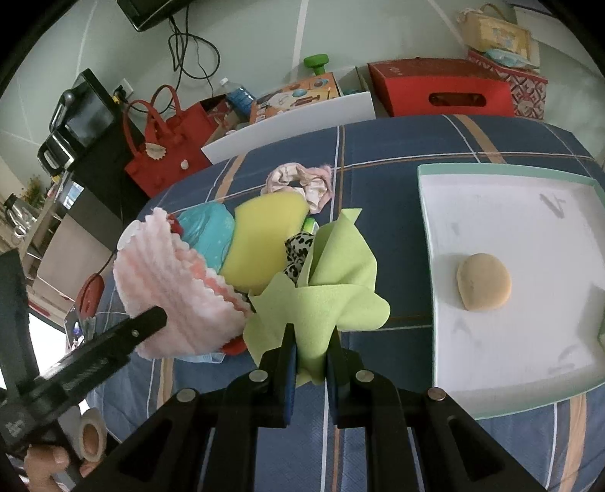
Question: Find the real distance, not the image one, between the point at (376,124) and the point at (304,108). Tell me briefly.
Answer: Estimated: 15.1cm.

Question: Need to know the nearer one: the point at (435,189) or the point at (376,124). Tell me briefly.
Answer: The point at (435,189), by the look of it.

Question: If you measured from the camera, would the point at (300,453) or the point at (304,108) be closer? Tell me briefly.
Answer: The point at (300,453) is closest.

Question: Quick sanity check: the point at (499,214) more than 37cm out from the camera? Return a boolean.
Answer: false

